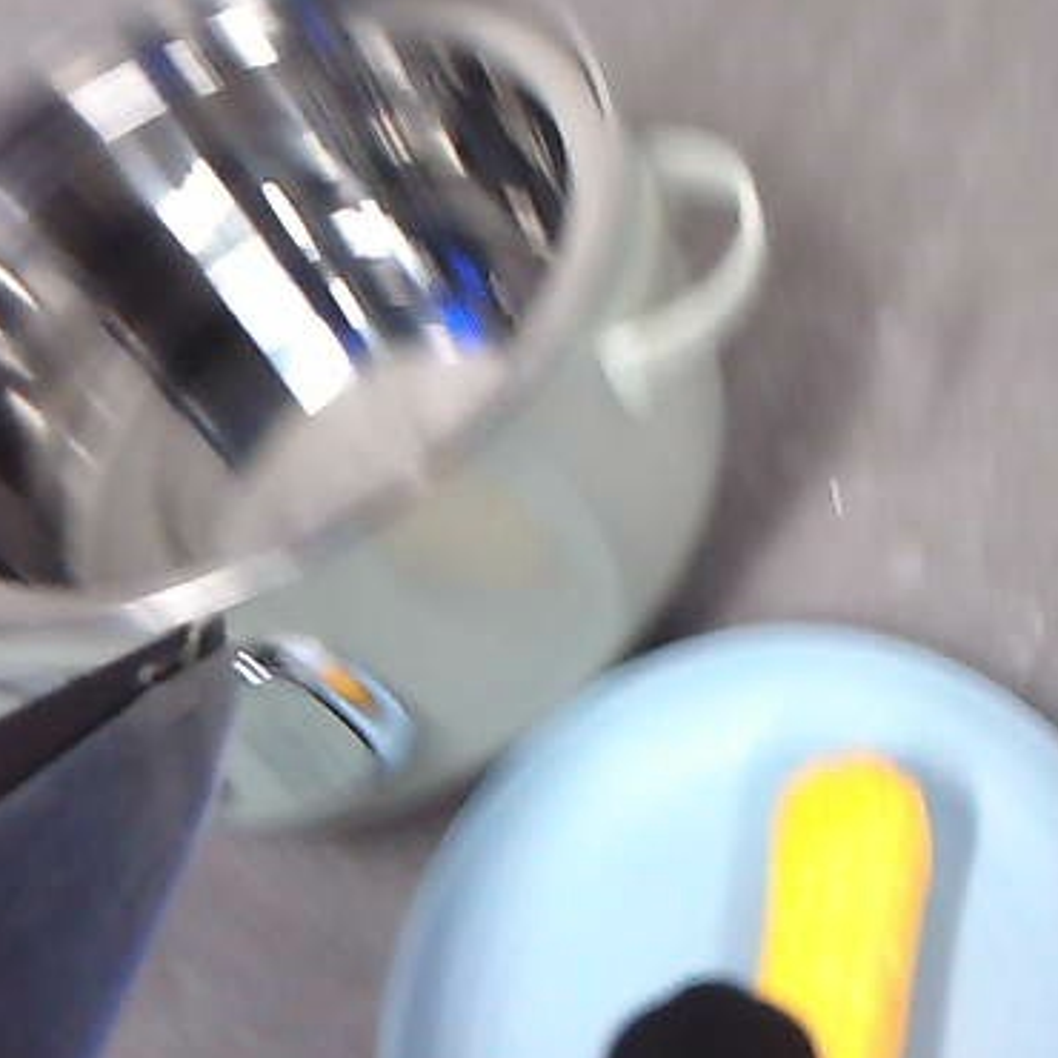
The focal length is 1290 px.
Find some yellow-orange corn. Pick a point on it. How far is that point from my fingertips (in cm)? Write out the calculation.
Where the fingertips would meet: pixel (691, 651), depth ~ 13.4 cm
Yellow-orange corn: pixel (850, 836), depth ~ 31.5 cm
Forward = object depth - fingertip depth = 31.5 - 13.4 = 18.1 cm
Right of the fingertips ~ 3.9 cm
Down from the fingertips ~ 8.0 cm
Straight-line distance = sqrt(forward**2 + right**2 + down**2) = sqrt(18.1**2 + 3.9**2 + 8.0**2) = 20.2 cm
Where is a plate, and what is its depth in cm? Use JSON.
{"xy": [596, 879], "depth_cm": 35.9}
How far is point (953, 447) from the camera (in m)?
0.42
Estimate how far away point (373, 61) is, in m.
0.41
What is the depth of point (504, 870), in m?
0.36
